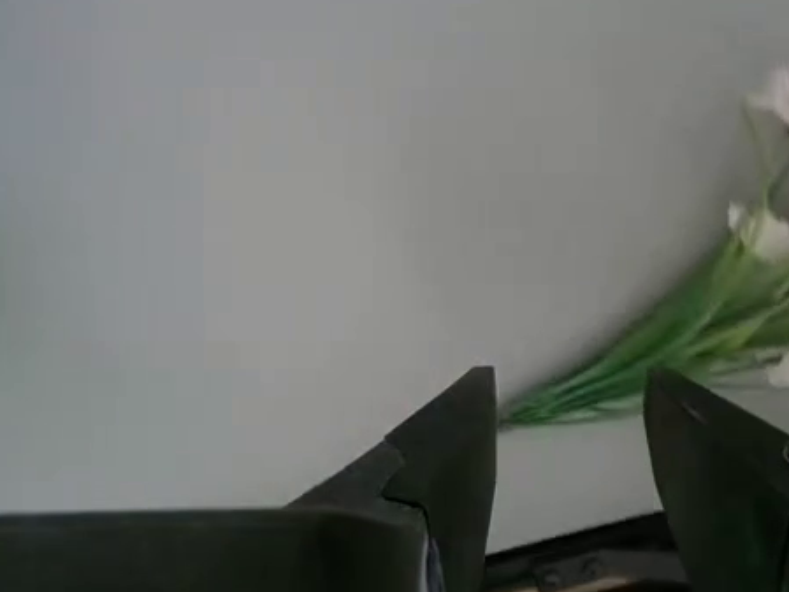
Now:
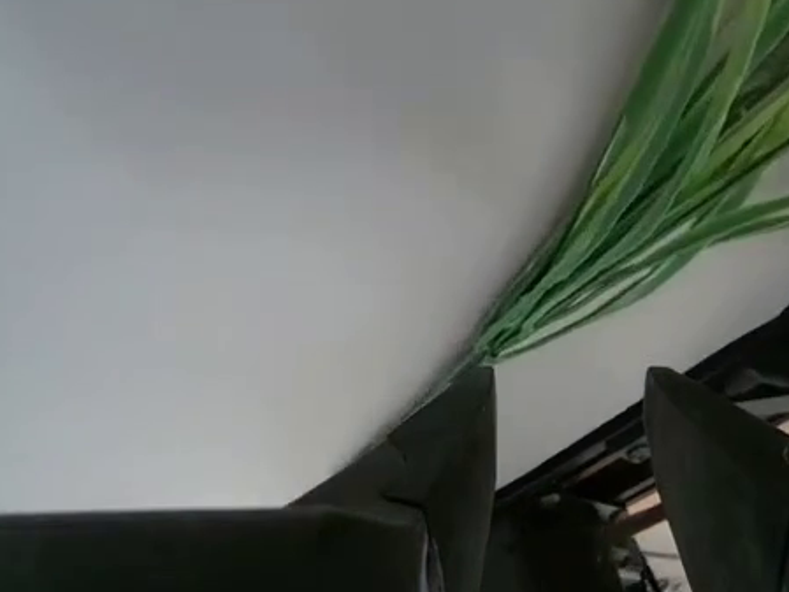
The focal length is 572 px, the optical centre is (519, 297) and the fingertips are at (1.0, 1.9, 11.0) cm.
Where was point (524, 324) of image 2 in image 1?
[543, 408]
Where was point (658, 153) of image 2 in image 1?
[659, 334]
